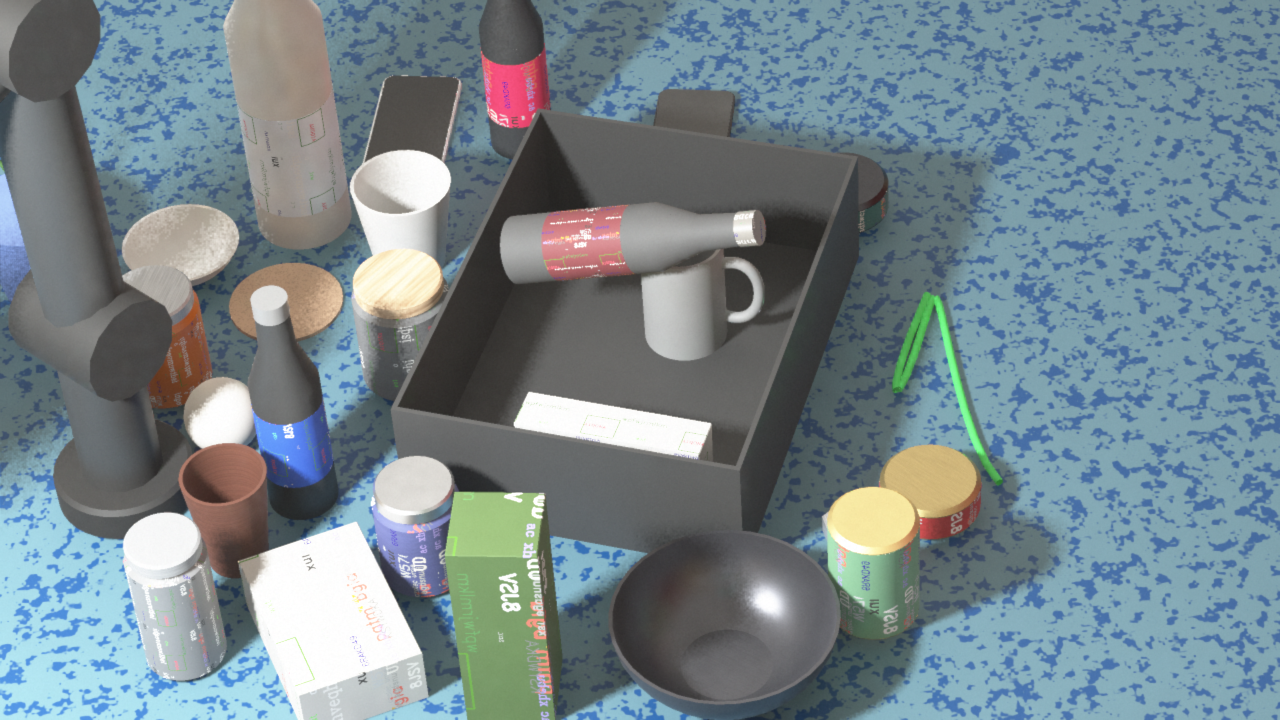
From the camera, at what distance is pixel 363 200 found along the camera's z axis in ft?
9.89

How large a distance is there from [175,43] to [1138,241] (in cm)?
98.5

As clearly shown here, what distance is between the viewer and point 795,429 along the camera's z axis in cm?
286.9

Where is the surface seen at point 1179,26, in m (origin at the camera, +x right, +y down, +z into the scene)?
(0.529, -0.327, 3.242)

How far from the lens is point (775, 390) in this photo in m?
2.76

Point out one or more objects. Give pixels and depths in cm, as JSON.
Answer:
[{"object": "box", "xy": [333, 627], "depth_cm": 265.8}]

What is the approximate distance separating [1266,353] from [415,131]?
0.84 metres

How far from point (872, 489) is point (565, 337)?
414 mm

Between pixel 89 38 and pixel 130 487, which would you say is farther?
pixel 130 487

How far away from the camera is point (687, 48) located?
3.26 meters

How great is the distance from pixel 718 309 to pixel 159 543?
1.868ft

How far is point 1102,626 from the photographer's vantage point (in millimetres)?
2690

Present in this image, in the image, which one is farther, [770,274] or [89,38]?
[770,274]

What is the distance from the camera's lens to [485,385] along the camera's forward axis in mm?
2926

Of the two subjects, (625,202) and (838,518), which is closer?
(838,518)

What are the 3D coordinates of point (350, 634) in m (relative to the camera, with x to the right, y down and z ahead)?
(-0.232, 0.220, 2.652)

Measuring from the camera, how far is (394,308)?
2839 mm

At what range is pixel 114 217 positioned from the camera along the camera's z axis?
122.84 inches
